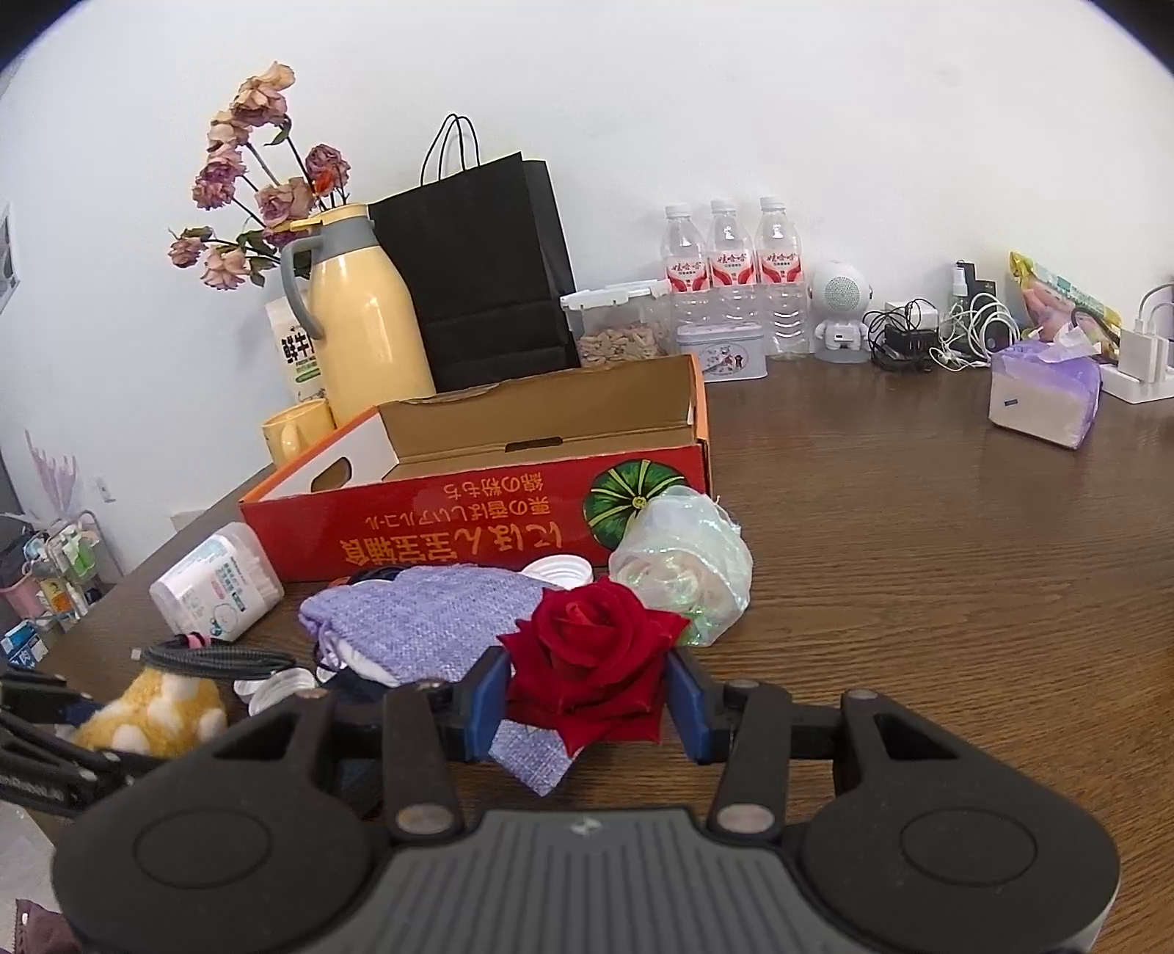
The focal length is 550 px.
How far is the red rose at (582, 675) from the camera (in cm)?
14.8
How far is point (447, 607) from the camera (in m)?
0.23
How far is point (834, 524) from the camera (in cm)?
31.6
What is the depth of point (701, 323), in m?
0.67
